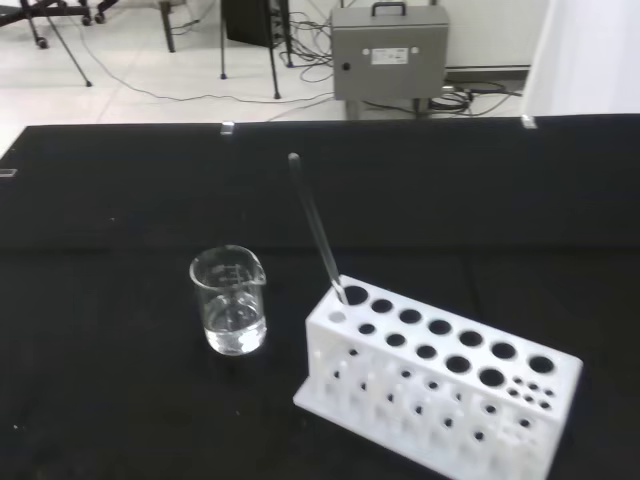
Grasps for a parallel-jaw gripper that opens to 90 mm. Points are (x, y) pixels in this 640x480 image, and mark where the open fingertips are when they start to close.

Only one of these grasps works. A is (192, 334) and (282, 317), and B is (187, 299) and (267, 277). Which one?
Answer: B

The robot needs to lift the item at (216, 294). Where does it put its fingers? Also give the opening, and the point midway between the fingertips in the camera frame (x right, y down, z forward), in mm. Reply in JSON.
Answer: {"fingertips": [[184, 295], [273, 279]], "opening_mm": 90, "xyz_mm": [-95, 48, 623]}

